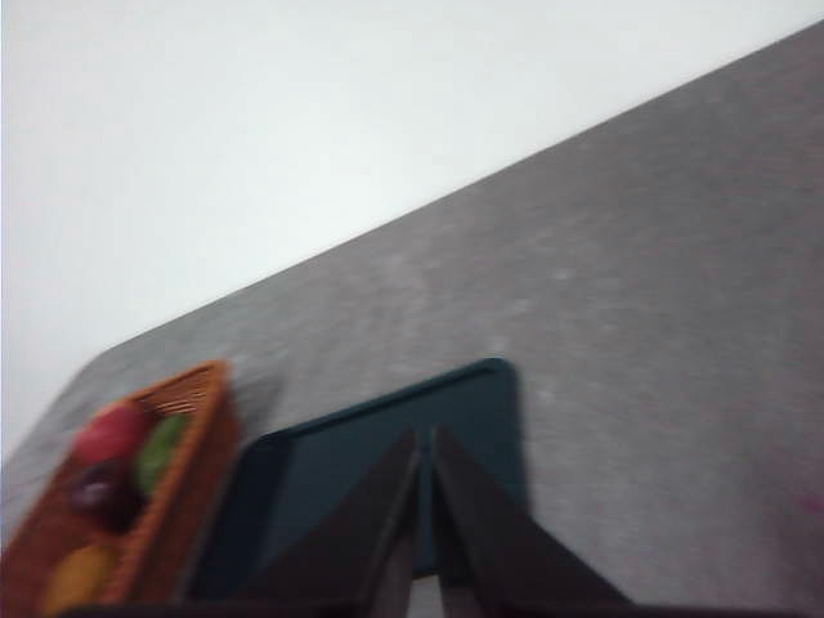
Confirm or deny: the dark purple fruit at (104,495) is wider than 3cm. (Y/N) Y
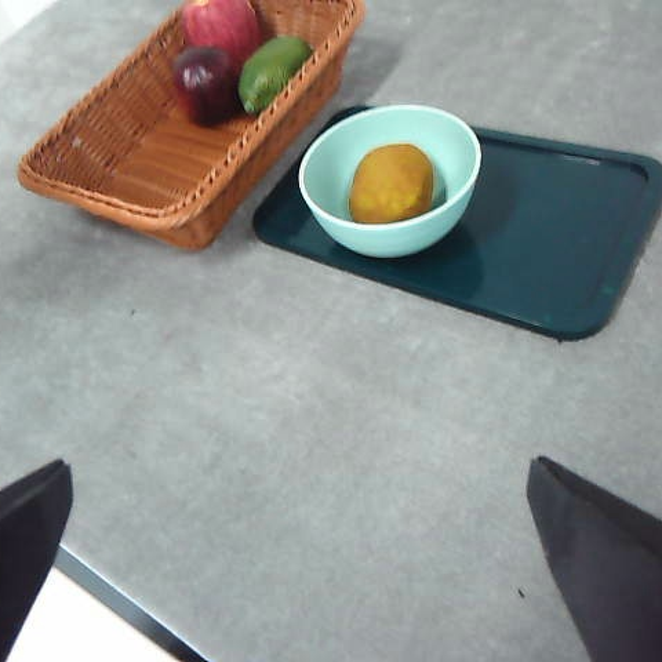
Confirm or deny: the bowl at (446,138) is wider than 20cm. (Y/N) N
